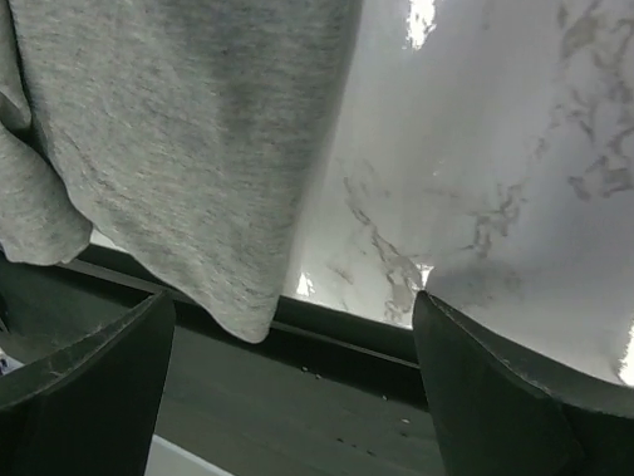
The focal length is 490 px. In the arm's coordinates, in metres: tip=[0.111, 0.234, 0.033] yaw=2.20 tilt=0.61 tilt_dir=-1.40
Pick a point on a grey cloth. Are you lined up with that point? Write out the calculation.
Grey cloth: at (138, 84)
Going straight down, the gripper lands at: (329, 265)
Error right in the picture ≈ -0.070 m
Error up in the picture ≈ 0.051 m
Picture right, in the arm's axes = (cos(yaw), sin(yaw)) = (cos(2.20), sin(2.20)) = (-0.589, 0.808)
Picture up, in the arm's axes = (-sin(yaw), cos(yaw)) = (-0.808, -0.589)
Move = error right × picture right + error up × picture up = -0.070 × (-0.589, 0.808) + 0.051 × (-0.808, -0.589) = (0.000, -0.087) m
Goal = tip + move = (0.111, 0.234) + (0.000, -0.087) = (0.111, 0.147) m
Distance to move = √(0.000² + (-0.087)²) = 0.087 m
Lined up (within 0.02 m)? 0.087 ≥ 0.02, so no
